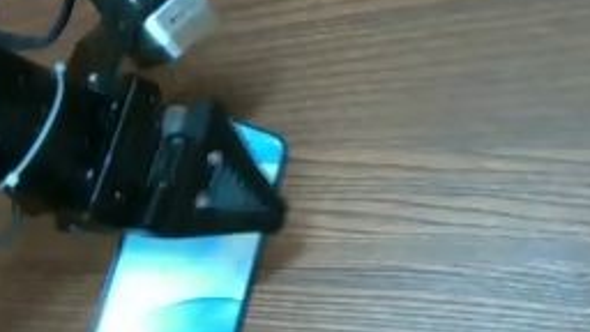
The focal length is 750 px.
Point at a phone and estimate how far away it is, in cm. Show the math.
Position in the image: (178, 289)
Edge pixels: (107, 283), (243, 320)
Size in pixels = sqrt((243 - 107)^2 + (320 - 283)^2) = 141 px
Real size ≈ 8.2 cm
Depth = focal length * real size / size in pixels = 750 * 8.2 / 141 = 43.6 cm
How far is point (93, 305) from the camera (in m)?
0.45
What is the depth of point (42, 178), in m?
0.32
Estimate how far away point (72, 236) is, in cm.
45.9
